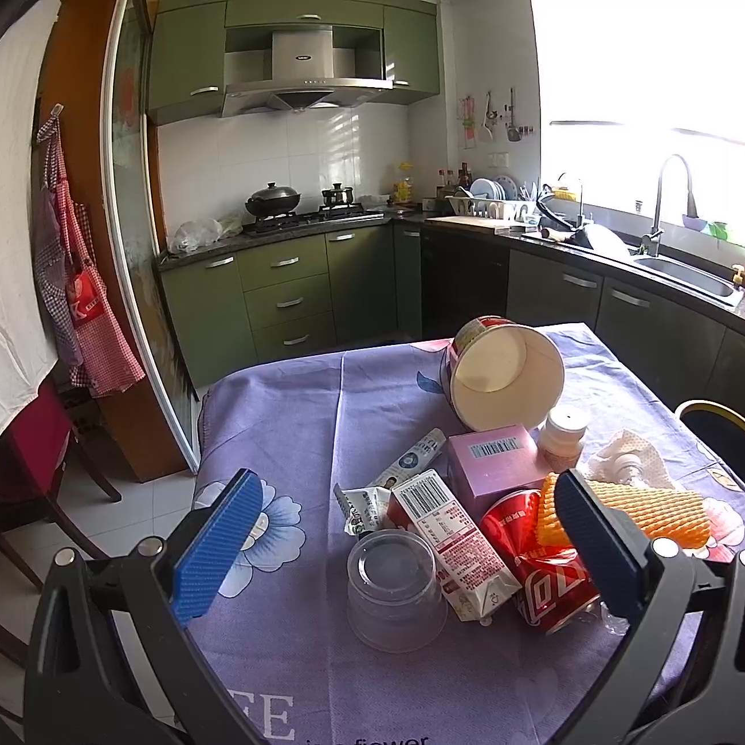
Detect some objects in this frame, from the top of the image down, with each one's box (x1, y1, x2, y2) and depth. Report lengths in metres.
1. black cooking pot: [245, 182, 300, 218], 1.637 m
2. paper bucket: [442, 316, 564, 432], 0.456 m
3. white plastic bottle: [538, 404, 589, 473], 0.290 m
4. pink cardboard box: [447, 425, 551, 524], 0.292 m
5. crumpled white tissue: [580, 430, 682, 490], 0.317 m
6. white red carton: [387, 469, 522, 622], 0.200 m
7. orange corn cob: [536, 473, 710, 549], 0.184 m
8. crushed red soda can: [480, 489, 598, 634], 0.186 m
9. clear plastic cup: [347, 530, 447, 653], 0.170 m

